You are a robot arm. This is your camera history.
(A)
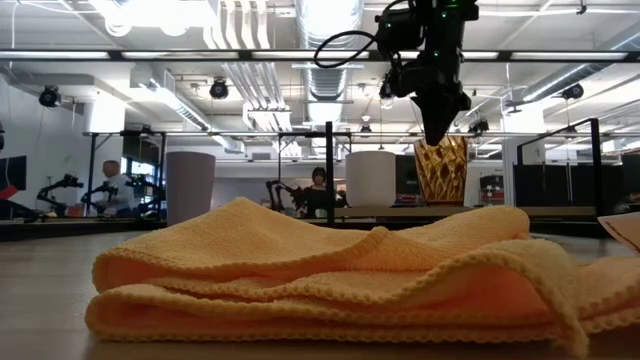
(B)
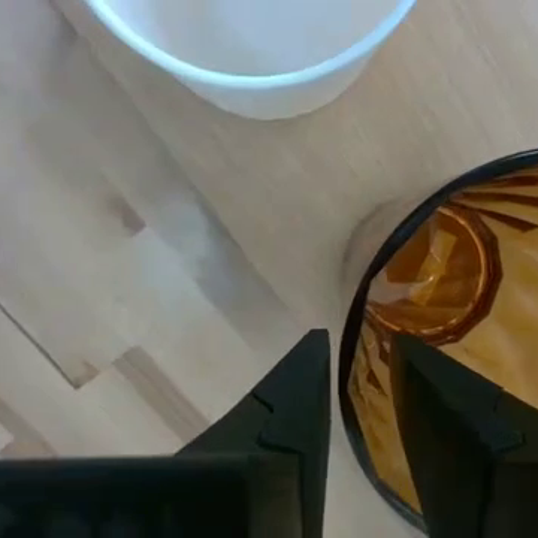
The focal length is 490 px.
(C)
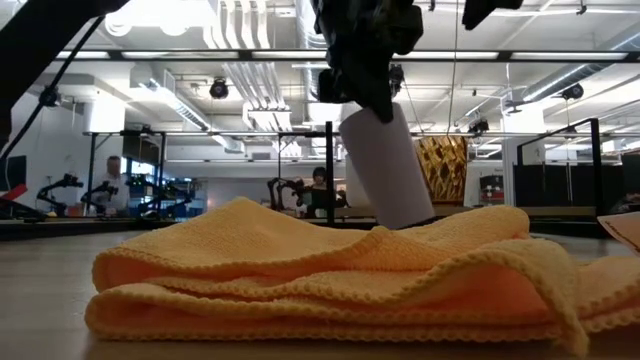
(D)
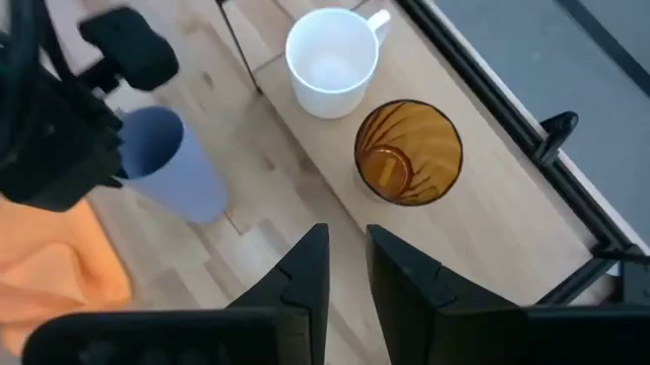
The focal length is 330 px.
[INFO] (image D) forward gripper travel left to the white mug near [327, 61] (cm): 30.9
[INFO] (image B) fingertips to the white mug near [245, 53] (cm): 13.6
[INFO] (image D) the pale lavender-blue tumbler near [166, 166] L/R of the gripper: left
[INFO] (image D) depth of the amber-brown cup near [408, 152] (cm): 36.8
